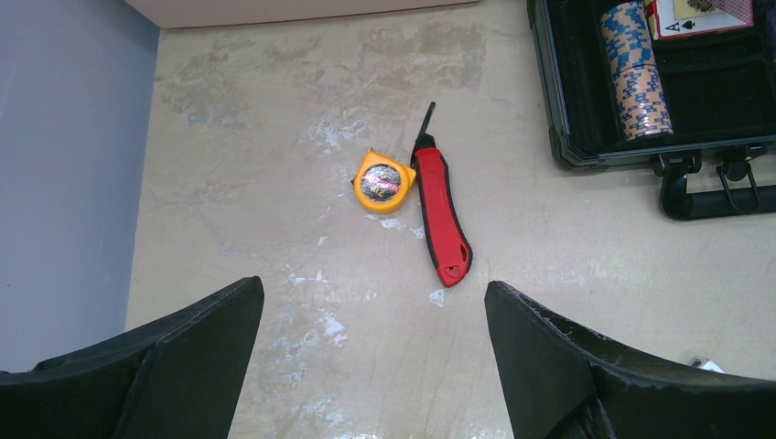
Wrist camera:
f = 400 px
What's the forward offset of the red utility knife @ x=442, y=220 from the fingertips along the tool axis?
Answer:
17.9 centimetres
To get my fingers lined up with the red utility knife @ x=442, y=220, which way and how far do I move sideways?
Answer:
right 5.6 centimetres
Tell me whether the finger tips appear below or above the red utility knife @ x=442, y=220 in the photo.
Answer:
below
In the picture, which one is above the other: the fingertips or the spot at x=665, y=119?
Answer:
the spot at x=665, y=119
